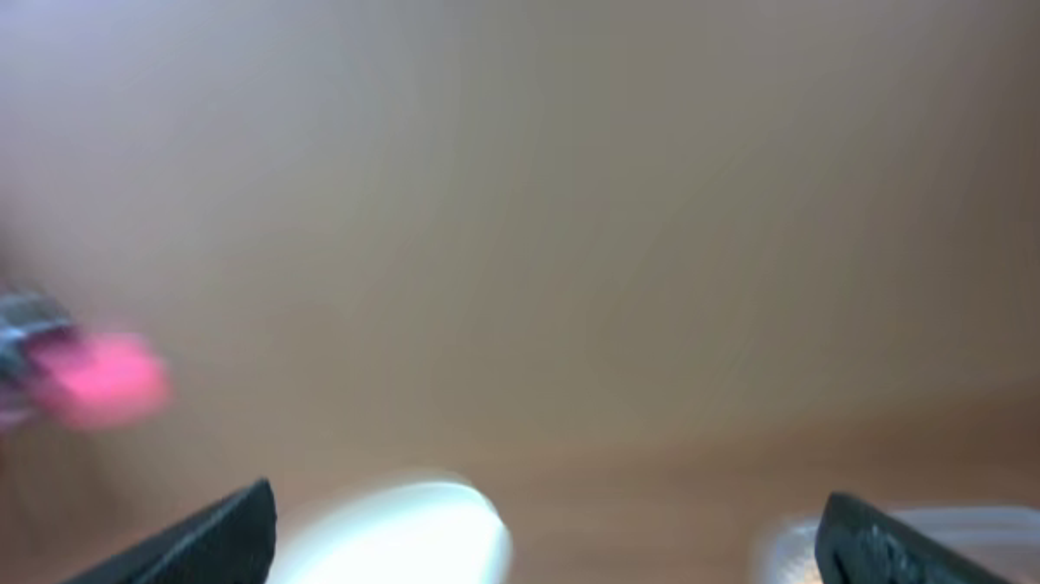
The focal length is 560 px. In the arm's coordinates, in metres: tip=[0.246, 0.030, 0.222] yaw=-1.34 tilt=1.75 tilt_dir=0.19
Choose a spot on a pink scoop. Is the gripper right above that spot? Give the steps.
Pink scoop: pixel (101, 389)
Going straight down, the gripper lands: below the picture
Gap right in the picture ≈ -0.297 m
Gap up in the picture ≈ 0.249 m
Picture right, in the arm's axes = (cos(yaw), sin(yaw)) = (cos(-1.34), sin(-1.34)) = (0.229, -0.973)
Picture up, in the arm's axes = (-sin(yaw), cos(yaw)) = (0.973, 0.229)
Move = gap right × picture right + gap up × picture up = -0.297 × (0.229, -0.973) + 0.249 × (0.973, 0.229) = (0.174, 0.346) m
New position = tip + move = (0.246, 0.030) + (0.174, 0.346) = (0.420, 0.376) m
Distance to move = √(0.174² + 0.346²) = 0.387 m
Lined up (within 0.02 m)? 0.387 ≥ 0.02, so no
